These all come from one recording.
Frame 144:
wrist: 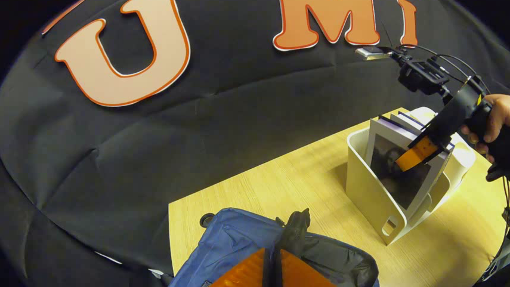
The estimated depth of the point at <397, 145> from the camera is 10.9 inches.
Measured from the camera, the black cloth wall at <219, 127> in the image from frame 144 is 19.5 inches away.
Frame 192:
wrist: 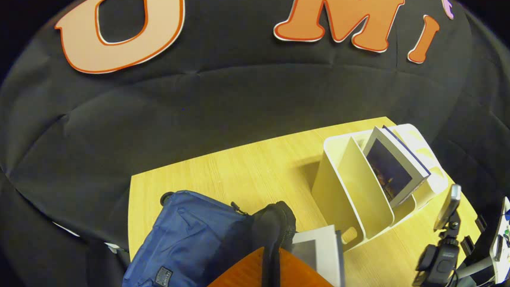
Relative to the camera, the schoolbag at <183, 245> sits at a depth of 12.0 inches.
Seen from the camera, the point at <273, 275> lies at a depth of 3.4 inches.
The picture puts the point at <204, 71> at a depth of 14.8 inches.
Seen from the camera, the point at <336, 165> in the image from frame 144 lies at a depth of 22.6 inches.
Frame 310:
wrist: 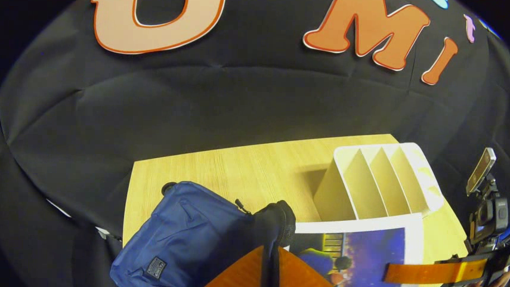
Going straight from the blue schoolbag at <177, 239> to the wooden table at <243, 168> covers 12.9 inches.
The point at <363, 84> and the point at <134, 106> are 24.9 inches apart.
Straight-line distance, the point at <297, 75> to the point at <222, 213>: 15.8 inches.
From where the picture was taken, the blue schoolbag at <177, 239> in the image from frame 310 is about 11.8 inches away.
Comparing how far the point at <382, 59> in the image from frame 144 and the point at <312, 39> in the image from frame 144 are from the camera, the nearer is the point at <312, 39> in the image from frame 144.
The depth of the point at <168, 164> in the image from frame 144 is 20.1 inches.
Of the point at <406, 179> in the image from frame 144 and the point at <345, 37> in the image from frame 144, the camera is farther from the point at <345, 37> in the image from frame 144.
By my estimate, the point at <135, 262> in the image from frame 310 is 9.3 inches from the camera.
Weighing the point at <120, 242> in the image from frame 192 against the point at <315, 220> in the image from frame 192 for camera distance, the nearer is the point at <315, 220> in the image from frame 192.
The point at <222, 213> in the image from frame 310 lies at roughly 14.4 inches from the camera.
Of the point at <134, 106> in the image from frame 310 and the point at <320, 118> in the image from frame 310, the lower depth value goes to the point at <134, 106> in the image from frame 310.
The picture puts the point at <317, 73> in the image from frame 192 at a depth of 18.3 inches.
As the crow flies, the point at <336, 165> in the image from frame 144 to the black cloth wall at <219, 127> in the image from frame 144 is 15.1 inches.
